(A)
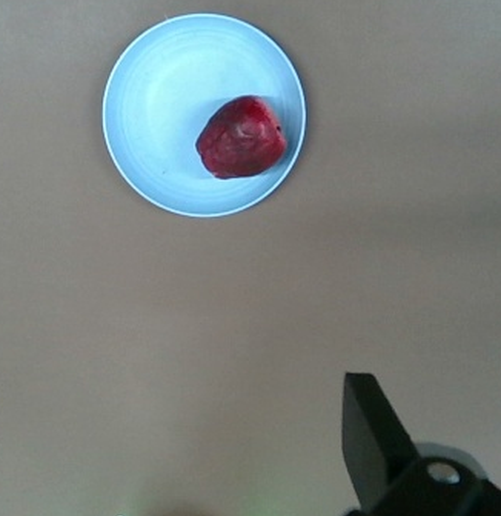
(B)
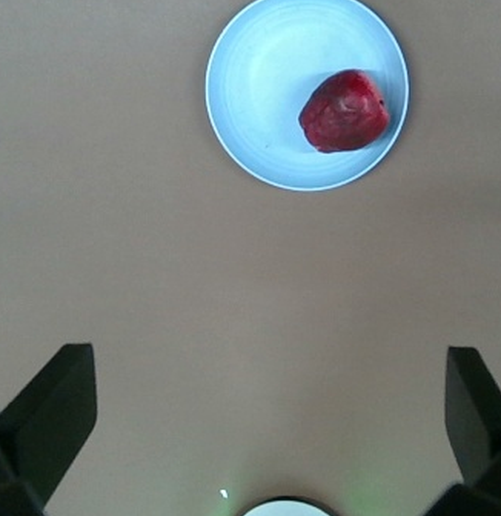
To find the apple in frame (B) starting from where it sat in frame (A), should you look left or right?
Right
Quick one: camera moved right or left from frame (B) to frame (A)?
Right
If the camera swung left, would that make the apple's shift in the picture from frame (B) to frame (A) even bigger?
No
